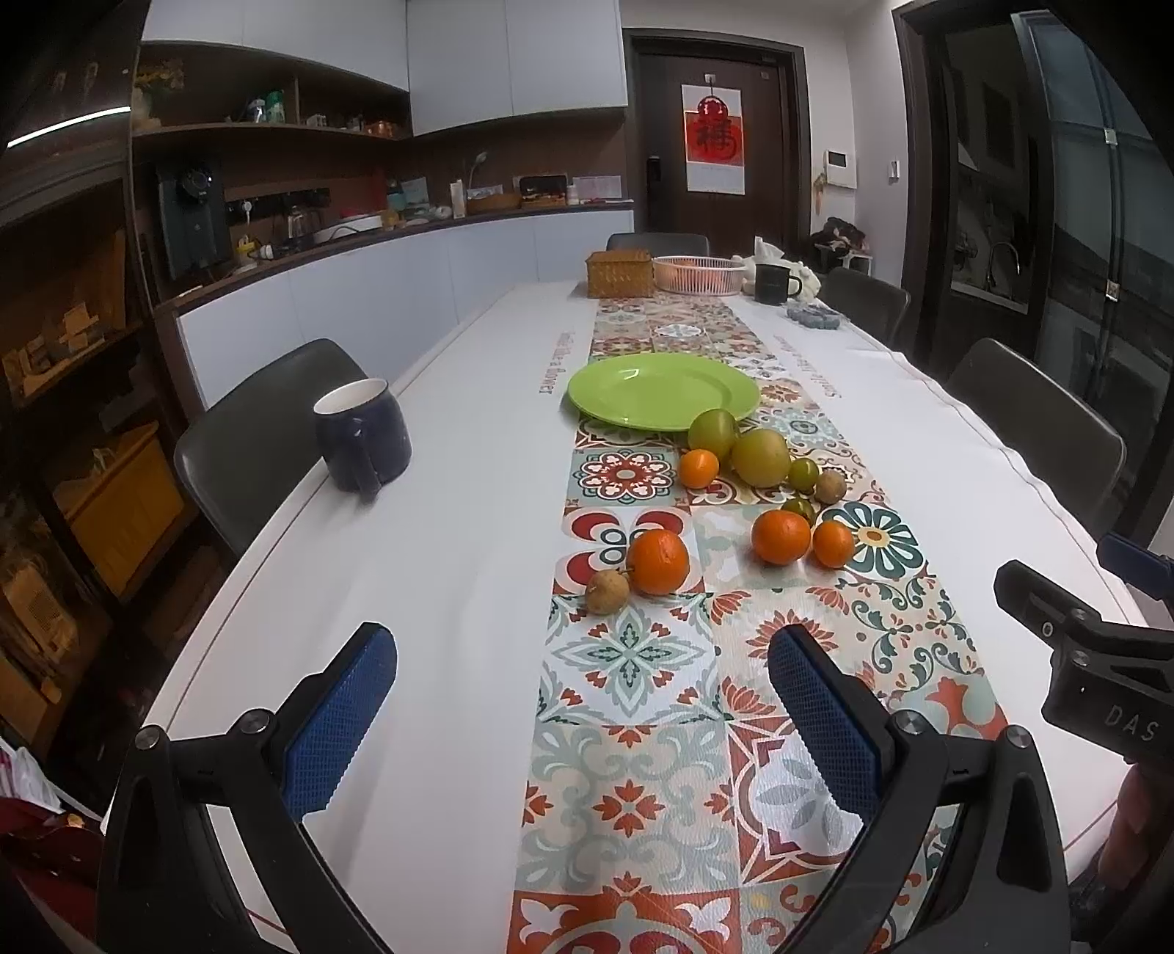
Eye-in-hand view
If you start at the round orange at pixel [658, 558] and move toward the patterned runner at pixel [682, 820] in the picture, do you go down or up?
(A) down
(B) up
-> A
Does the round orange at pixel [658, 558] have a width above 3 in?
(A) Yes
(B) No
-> B
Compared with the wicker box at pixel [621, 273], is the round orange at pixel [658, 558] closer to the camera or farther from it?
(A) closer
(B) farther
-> A
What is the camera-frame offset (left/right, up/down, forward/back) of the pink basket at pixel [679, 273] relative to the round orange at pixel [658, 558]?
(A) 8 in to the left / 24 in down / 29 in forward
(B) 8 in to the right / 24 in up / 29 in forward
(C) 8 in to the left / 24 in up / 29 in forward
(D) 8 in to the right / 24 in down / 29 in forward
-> B
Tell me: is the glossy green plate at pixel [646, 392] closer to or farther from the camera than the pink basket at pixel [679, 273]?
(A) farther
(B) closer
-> B
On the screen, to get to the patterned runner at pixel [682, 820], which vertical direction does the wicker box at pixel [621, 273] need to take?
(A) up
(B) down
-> B
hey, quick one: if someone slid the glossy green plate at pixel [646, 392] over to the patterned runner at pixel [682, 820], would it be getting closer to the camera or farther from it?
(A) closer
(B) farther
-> A
